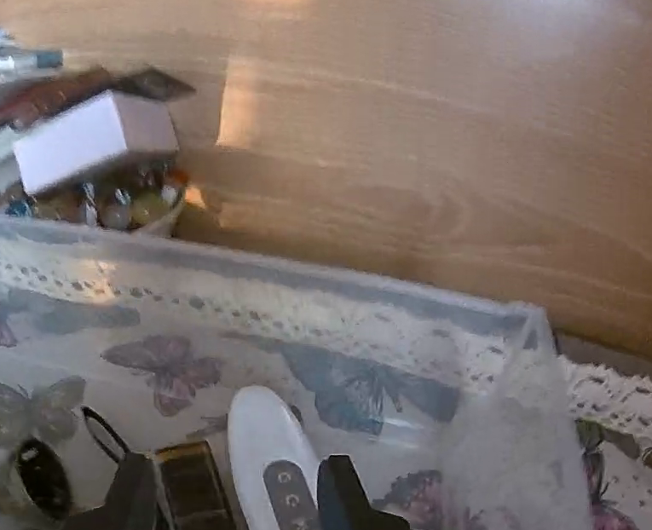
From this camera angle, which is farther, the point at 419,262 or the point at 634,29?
the point at 419,262

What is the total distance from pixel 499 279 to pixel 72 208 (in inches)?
10.11

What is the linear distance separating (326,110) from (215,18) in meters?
0.083

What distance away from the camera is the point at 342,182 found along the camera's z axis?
1.032 feet

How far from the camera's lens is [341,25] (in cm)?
26.6

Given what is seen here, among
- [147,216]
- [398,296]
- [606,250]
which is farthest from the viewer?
[606,250]

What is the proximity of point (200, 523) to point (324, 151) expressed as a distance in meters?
0.217

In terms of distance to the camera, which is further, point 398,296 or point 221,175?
point 221,175

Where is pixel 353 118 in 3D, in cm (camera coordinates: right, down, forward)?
(1.7, -8.4, 29.3)

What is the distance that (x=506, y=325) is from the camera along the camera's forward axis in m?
0.194

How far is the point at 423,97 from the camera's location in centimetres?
27.9

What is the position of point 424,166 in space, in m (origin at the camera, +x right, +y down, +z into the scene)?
(0.058, -0.058, 0.299)

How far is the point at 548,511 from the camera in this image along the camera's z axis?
0.647 feet

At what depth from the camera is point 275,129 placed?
304mm

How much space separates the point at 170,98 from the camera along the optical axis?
0.304 metres

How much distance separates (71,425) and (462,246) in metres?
0.241

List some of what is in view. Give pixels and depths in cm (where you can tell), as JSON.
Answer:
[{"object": "clear plastic tray", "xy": [527, 325]}, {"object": "gold-and-black box", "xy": [199, 504], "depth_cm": 16.6}]

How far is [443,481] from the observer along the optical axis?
0.675 feet
